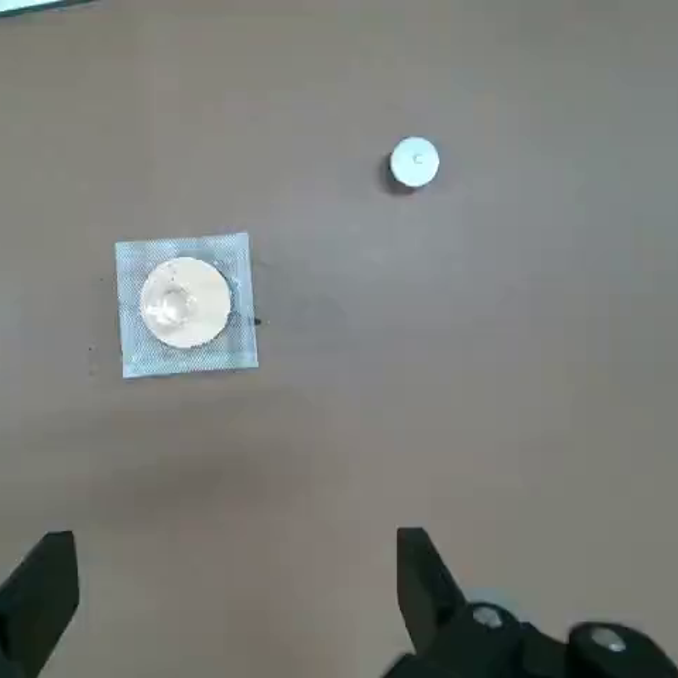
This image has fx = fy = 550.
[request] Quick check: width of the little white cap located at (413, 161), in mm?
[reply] 51 mm
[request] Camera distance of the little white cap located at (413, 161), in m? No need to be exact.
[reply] 0.59 m
